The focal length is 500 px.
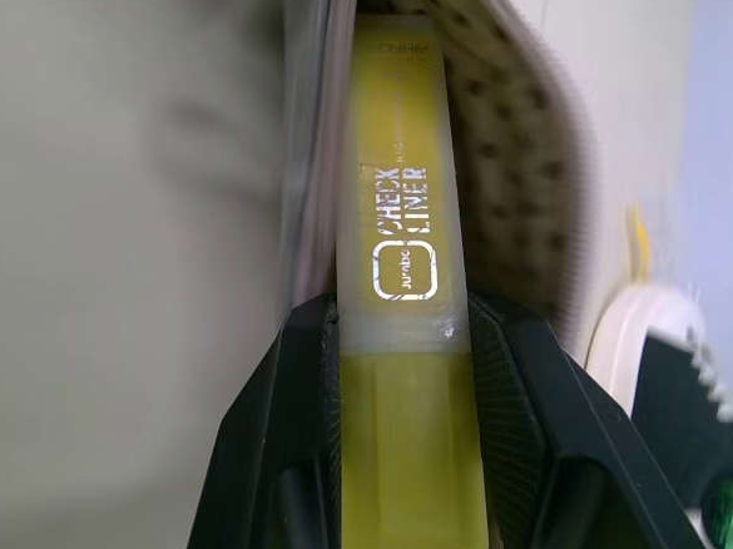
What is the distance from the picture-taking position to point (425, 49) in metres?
0.104

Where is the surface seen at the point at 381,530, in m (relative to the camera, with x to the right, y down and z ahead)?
(0.002, 0.043, 0.082)

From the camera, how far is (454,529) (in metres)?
0.082

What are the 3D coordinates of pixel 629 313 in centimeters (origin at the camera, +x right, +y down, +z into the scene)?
(19.6, 2.9, 37.2)

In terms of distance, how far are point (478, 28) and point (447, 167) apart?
0.089 ft

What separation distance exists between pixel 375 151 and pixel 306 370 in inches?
1.92

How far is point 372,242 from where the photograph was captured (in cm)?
9.4

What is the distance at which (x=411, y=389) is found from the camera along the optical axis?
8.6cm

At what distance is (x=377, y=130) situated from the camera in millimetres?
100

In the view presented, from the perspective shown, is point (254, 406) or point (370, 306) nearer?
point (254, 406)

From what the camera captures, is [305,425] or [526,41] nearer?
[305,425]

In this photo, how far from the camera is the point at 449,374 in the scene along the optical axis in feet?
0.285

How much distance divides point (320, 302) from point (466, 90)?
5.8 cm

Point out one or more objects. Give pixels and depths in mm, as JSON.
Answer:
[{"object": "yellow highlighter", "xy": [406, 356], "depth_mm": 88}]

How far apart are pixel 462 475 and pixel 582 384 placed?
2.9 cm

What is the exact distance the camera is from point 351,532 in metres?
0.083

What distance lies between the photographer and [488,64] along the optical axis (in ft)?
0.336

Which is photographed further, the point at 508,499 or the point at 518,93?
the point at 518,93
